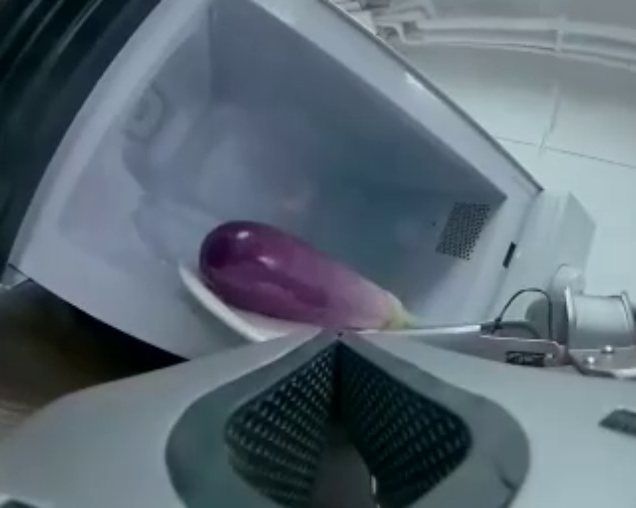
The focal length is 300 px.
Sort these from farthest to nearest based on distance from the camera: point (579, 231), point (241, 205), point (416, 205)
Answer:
1. point (241, 205)
2. point (416, 205)
3. point (579, 231)

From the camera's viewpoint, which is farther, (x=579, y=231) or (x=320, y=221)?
(x=320, y=221)

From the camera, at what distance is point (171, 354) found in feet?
0.579

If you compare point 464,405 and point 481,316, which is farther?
point 481,316

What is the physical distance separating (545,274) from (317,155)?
0.326 metres

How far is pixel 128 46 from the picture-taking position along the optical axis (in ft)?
0.384

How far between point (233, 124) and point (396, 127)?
0.261 metres

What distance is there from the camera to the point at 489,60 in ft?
6.480

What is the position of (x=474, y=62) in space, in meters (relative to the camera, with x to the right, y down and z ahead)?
(1.381, -1.637, 2.054)

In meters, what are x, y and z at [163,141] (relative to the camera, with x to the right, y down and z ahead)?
(-0.191, -0.128, 0.329)

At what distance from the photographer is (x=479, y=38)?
5.424ft

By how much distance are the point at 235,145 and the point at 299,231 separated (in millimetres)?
155

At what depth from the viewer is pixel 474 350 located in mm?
139

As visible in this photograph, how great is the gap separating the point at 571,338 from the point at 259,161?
0.395m

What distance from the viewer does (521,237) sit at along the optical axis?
240 millimetres

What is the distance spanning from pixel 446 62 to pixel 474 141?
2796mm

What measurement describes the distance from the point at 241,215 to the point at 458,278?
0.301 metres

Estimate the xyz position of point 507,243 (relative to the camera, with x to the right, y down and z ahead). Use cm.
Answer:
(16.6, -0.3, 23.7)

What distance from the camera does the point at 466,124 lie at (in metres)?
0.197

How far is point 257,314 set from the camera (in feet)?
0.531

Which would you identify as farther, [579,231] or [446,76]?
[446,76]

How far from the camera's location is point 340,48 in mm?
157

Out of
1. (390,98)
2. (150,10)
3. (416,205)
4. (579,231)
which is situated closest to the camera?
(150,10)
